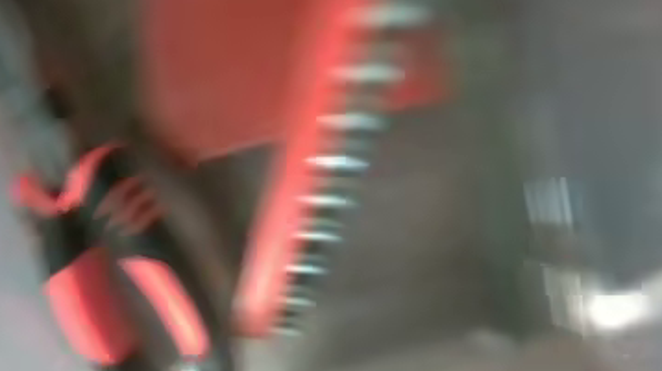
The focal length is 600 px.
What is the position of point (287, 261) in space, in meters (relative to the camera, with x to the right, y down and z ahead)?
(-0.014, 0.025, 0.193)

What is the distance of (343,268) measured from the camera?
212mm

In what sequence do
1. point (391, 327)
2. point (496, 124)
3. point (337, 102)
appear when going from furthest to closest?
point (391, 327) → point (496, 124) → point (337, 102)

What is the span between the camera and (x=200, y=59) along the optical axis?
18.3cm

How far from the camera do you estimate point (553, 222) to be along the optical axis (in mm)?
208

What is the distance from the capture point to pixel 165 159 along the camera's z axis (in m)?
0.198

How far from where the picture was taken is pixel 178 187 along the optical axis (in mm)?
202

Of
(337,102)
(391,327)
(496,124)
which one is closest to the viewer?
(337,102)

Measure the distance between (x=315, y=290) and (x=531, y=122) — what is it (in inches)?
3.68

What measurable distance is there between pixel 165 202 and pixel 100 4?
0.212 ft

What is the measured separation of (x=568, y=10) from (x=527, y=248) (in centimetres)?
8.0

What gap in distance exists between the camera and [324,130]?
0.175 m

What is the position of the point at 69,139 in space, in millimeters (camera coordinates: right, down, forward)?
(-74, -13, 172)

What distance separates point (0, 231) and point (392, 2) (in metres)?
0.151

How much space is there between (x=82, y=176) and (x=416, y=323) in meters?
0.125

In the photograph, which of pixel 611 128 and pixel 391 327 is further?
pixel 391 327

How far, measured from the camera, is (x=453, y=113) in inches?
7.70

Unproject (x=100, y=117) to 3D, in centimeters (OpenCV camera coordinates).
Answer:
(-7.0, -2.1, 18.6)

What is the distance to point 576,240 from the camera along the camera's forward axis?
0.691ft

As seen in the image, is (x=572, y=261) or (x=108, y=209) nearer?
(x=108, y=209)

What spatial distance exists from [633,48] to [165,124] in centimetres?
15.1

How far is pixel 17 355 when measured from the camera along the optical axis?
0.724 ft

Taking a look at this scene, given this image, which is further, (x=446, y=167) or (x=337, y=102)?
(x=446, y=167)
